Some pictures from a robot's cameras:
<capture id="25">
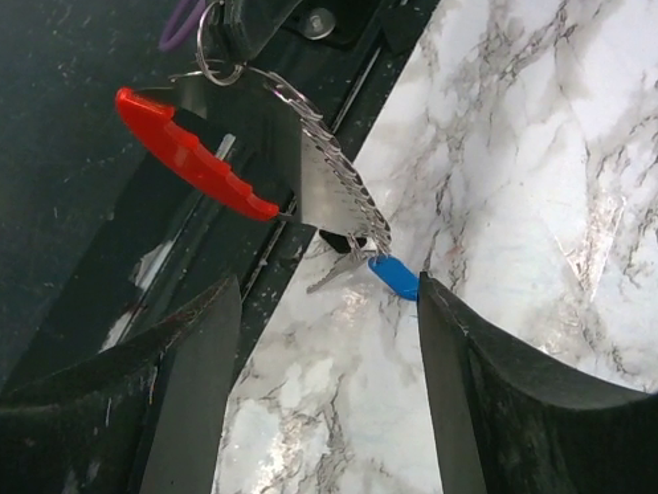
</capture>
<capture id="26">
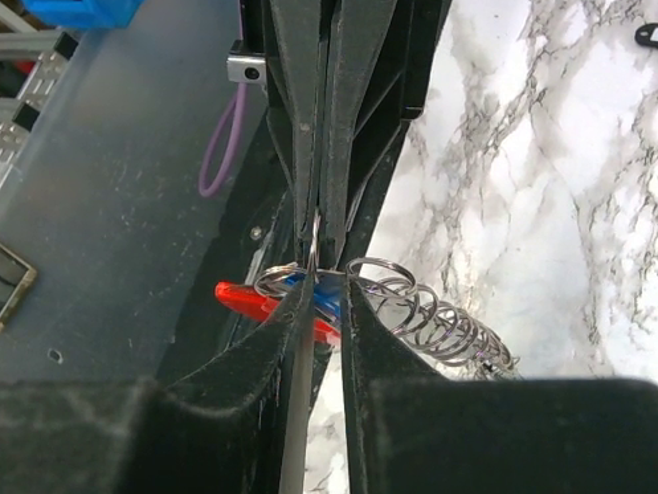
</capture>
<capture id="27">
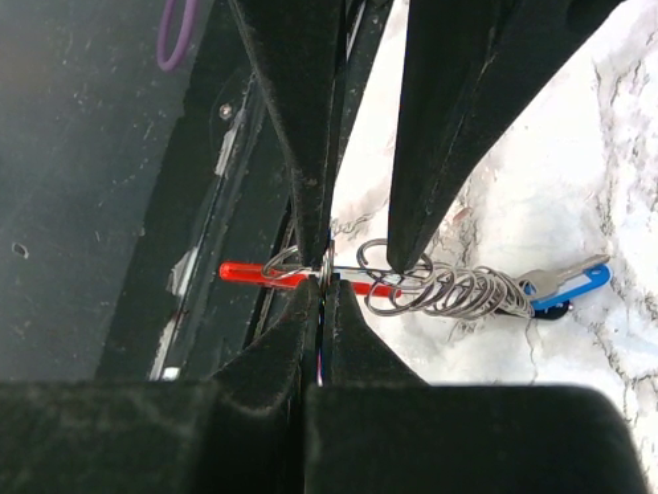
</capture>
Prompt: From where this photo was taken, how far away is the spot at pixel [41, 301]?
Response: 46.3 centimetres

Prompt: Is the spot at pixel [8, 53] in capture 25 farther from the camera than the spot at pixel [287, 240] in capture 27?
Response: yes

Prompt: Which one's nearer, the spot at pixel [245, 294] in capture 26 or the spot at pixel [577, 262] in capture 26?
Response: the spot at pixel [245, 294] in capture 26

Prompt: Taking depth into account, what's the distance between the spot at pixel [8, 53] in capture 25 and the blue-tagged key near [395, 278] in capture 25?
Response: 41.7 centimetres

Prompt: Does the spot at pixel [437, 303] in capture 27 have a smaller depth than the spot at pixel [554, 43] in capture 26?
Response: yes

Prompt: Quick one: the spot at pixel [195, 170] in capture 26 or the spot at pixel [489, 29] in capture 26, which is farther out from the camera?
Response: the spot at pixel [195, 170] in capture 26

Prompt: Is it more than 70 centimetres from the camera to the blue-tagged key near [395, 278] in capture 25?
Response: no

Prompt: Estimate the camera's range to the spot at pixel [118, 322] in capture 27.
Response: 42.1 centimetres

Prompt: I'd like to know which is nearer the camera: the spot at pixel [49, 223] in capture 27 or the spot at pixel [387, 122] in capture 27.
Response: the spot at pixel [387, 122] in capture 27

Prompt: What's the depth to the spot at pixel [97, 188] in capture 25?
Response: 40.9 centimetres

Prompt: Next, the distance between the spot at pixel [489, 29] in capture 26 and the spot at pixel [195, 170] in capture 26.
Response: 31.0 centimetres

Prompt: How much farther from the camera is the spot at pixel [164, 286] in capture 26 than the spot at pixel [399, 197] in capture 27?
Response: 36.4 centimetres

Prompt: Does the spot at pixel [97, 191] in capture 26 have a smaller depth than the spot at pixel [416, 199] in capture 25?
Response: no

